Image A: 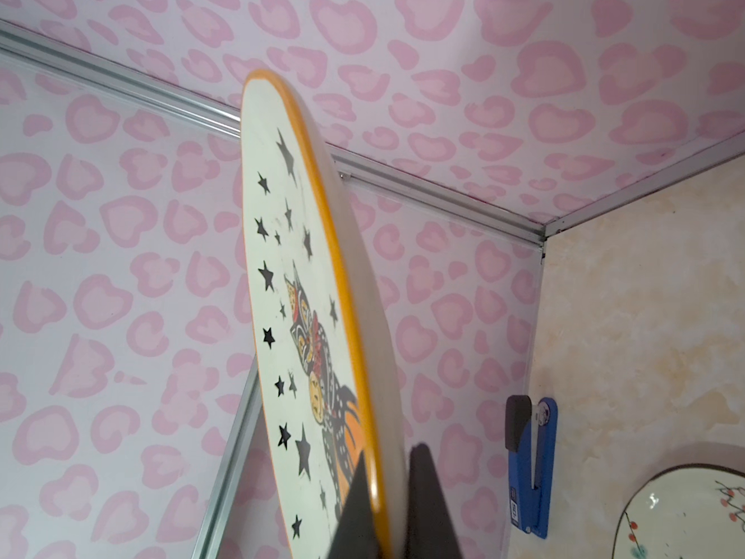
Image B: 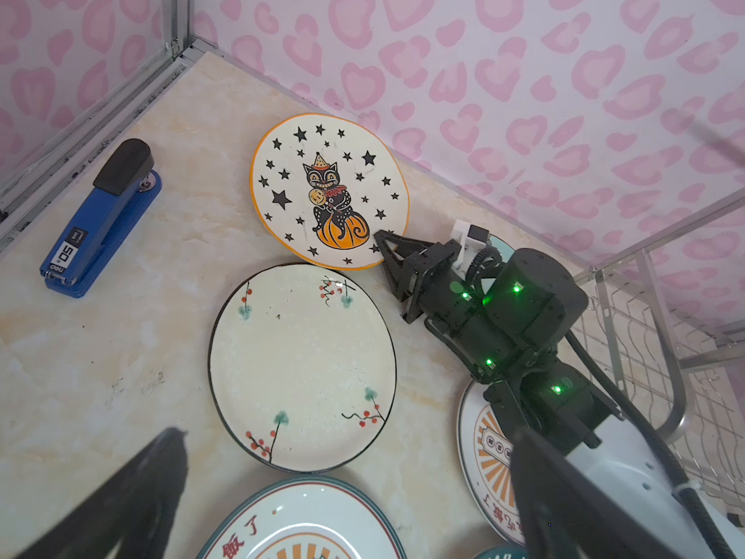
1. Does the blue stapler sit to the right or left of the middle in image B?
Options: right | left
left
